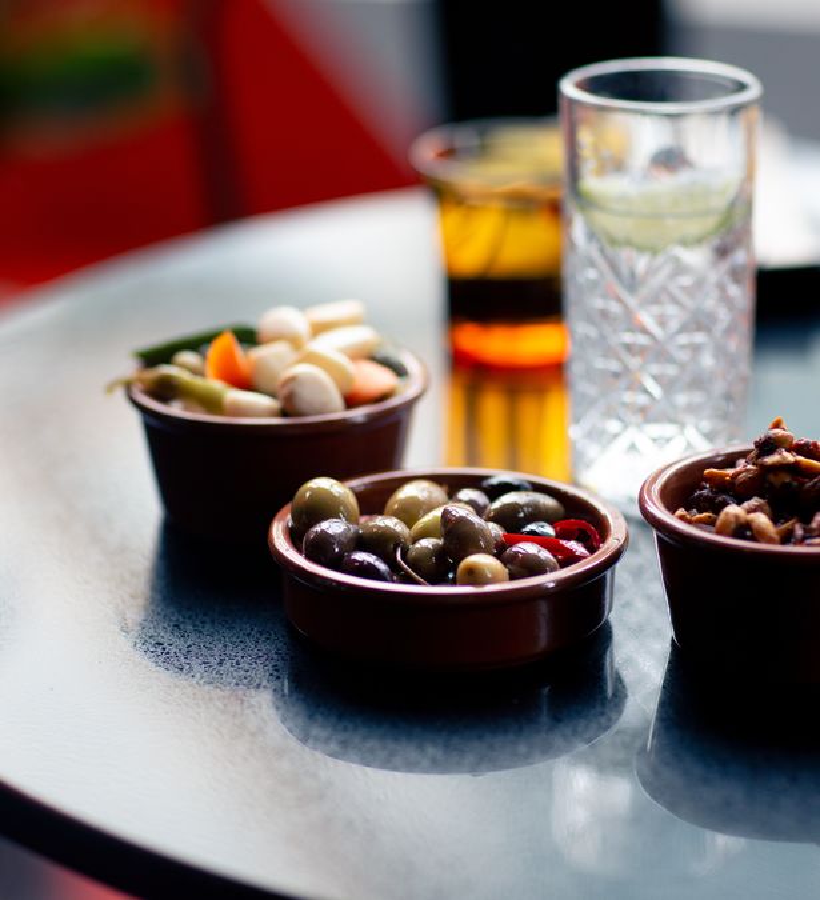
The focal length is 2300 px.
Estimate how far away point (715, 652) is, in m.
0.684
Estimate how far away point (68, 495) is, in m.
0.844
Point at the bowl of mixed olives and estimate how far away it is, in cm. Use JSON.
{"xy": [447, 567], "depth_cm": 69.6}
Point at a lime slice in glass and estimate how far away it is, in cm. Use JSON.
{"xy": [659, 208], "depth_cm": 81.1}
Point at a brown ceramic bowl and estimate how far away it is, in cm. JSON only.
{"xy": [450, 607], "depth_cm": 67.1}
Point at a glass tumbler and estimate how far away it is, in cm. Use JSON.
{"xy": [655, 262], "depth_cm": 83.2}
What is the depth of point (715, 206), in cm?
81.3
